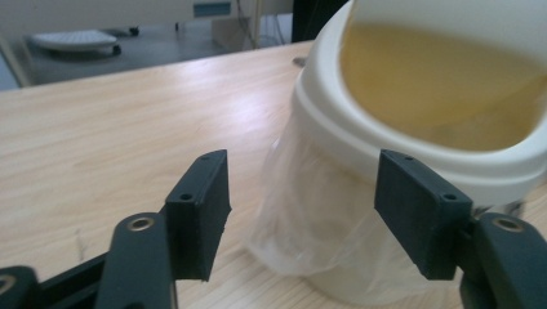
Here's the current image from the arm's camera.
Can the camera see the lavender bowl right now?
No
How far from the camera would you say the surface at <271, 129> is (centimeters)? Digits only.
35.4
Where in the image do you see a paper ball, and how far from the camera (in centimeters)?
No paper ball visible
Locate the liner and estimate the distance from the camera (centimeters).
<323, 213>, 14.6 centimeters
